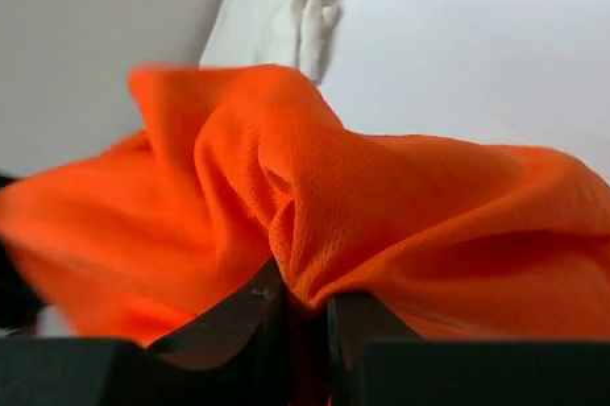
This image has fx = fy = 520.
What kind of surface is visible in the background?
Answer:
A plain, pale surface
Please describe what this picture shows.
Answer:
A dark gripper is pinching a bunched piece of bright orange cloth, with a pale surface and some white fabric in the background.
From the jaws, how far left or right is the orange t-shirt @ x=427, y=201? Answer in centimeters. Digits only. Count right as positive.
Answer:
+2.9
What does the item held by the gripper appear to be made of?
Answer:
It appears to be made of a soft, textured knit fabric.
